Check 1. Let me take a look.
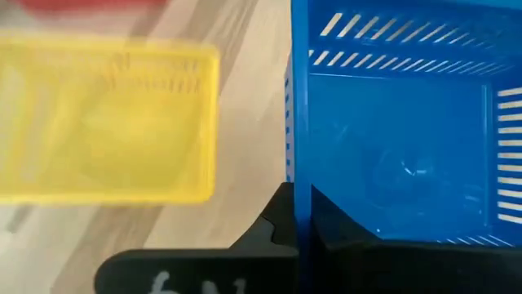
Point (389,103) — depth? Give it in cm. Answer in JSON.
{"result_cm": 17.2}
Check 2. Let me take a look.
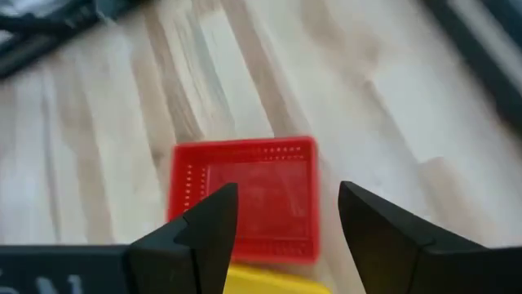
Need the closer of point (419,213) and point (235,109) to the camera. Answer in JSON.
{"result": "point (419,213)"}
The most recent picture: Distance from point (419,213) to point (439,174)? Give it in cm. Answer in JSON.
{"result_cm": 4.4}
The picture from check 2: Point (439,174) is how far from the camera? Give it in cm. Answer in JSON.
{"result_cm": 26.4}
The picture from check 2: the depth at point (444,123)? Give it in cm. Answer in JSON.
{"result_cm": 27.3}
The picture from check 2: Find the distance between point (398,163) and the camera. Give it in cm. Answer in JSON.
{"result_cm": 27.7}
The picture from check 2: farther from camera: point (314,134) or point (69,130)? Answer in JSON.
{"result": "point (69,130)"}
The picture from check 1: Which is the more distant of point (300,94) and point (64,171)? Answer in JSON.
{"result": "point (64,171)"}
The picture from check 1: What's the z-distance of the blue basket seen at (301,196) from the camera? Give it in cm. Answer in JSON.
{"result_cm": 7.7}
